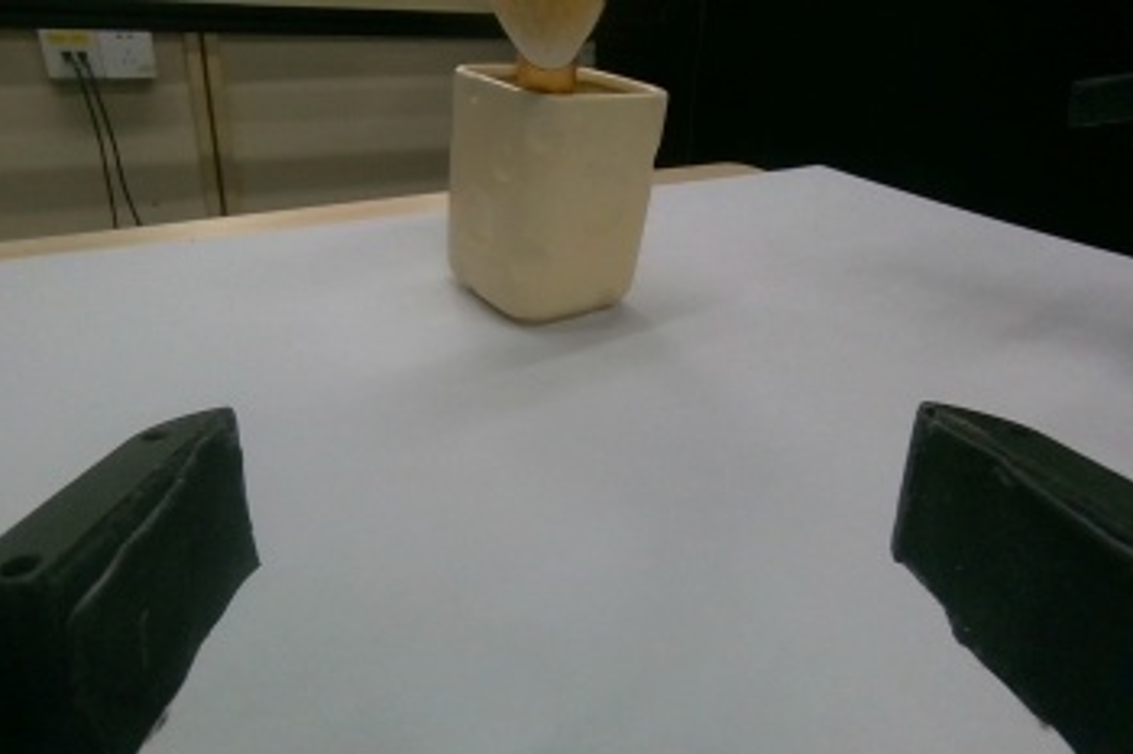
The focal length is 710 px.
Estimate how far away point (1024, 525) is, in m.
0.075
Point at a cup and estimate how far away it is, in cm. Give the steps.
Position in the image: (555, 192)
Opposite edges: (547, 319), (561, 74)
Apparent size = √((561 - 547)² + (319 - 74)²) = 245 px
Physical size ≈ 11.1 cm
Distance from the camera = focal length · physical size / apparent size = 710 · 11.1 / 245 = 32.2 cm
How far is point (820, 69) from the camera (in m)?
1.143
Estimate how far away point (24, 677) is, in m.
0.060
